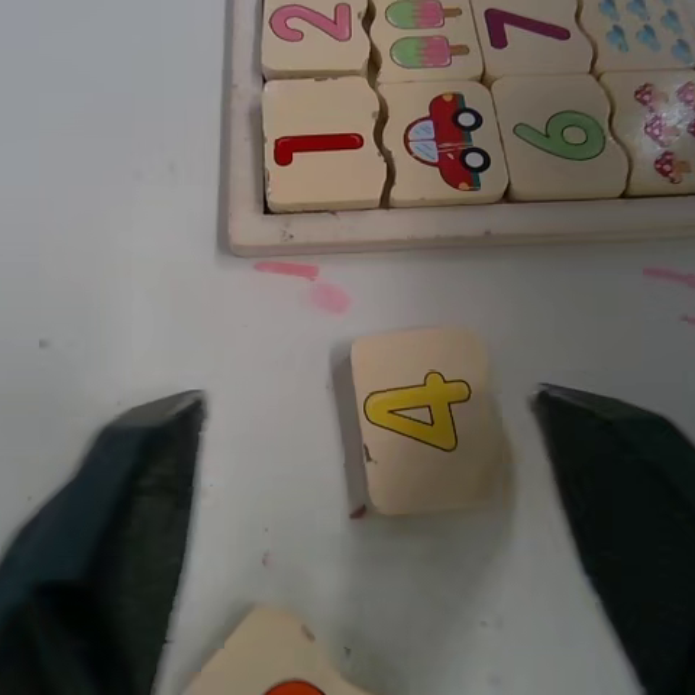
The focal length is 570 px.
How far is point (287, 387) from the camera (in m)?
0.117
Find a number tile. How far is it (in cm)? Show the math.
Pixel: (563, 152)
Edges: (502, 140), (611, 134)
Size in pixels = sqrt((611 - 502)**2 + (140 - 134)**2) = 109 px
Physical size ~ 2.6 cm
Depth = focal length * physical size / size in pixels = 570 * 2.6 / 109 = 13.6 cm
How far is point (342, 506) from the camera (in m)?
0.108
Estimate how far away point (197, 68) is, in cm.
15.1
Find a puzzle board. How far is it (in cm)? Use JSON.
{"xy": [595, 116], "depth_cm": 13.6}
